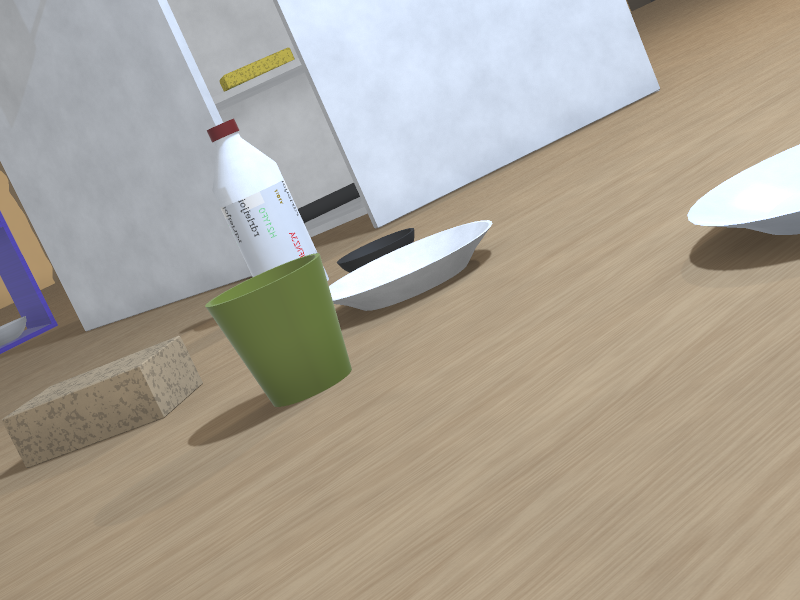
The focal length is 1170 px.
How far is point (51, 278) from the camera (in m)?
4.035
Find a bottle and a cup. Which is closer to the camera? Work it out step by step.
Bottle: at (256, 203), depth ≈ 114.2 cm
Cup: at (285, 330), depth ≈ 70.4 cm
Depths: 70.4 < 114.2
Answer: cup
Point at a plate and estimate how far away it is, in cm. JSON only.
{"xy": [407, 264], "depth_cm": 99.2}
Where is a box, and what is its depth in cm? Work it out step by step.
Position in the image: (103, 402)
Edges: (11, 439), (195, 367)
Span in pixels = sqrt((195 - 11)^2 + (439 - 367)^2) = 198 px
Real span ≈ 14.8 cm
Distance = focal length * real span / span in pixels = 1170 * 14.8 / 198 = 87.5 cm
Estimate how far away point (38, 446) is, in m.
0.889
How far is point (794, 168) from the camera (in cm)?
69.0
